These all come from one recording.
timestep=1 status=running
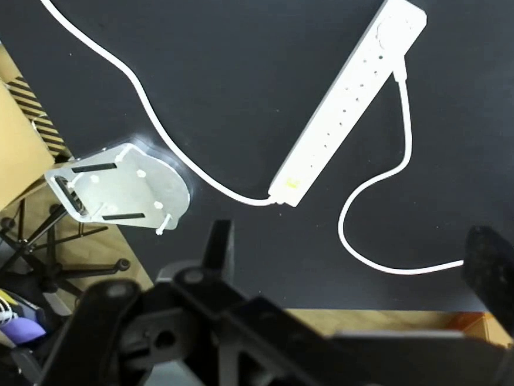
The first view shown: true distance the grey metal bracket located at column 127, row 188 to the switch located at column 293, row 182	31 centimetres
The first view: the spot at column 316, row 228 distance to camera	74 centimetres
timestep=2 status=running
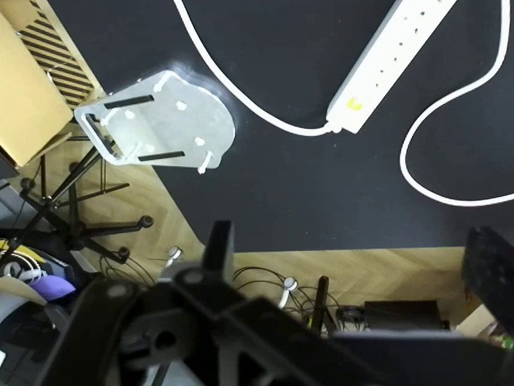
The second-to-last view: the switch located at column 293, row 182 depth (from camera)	64 centimetres
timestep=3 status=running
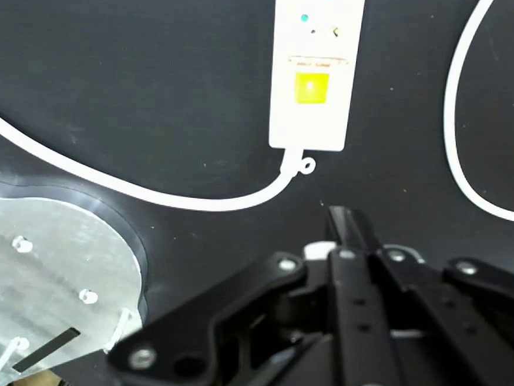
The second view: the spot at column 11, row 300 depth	201 centimetres
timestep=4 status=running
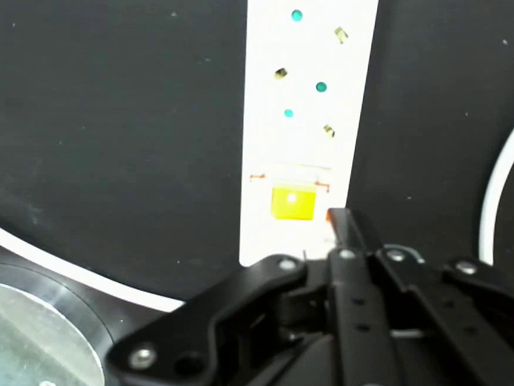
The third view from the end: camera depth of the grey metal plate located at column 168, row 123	70 centimetres
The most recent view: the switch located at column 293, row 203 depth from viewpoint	20 centimetres
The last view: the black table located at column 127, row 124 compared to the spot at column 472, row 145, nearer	the spot at column 472, row 145
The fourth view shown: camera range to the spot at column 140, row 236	28 centimetres
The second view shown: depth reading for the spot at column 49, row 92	144 centimetres
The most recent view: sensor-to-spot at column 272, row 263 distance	12 centimetres
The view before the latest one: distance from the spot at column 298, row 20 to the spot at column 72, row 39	16 centimetres
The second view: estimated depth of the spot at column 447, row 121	60 centimetres
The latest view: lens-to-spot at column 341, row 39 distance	18 centimetres
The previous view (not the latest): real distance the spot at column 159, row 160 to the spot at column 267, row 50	12 centimetres
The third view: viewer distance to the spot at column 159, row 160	34 centimetres
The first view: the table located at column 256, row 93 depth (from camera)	61 centimetres
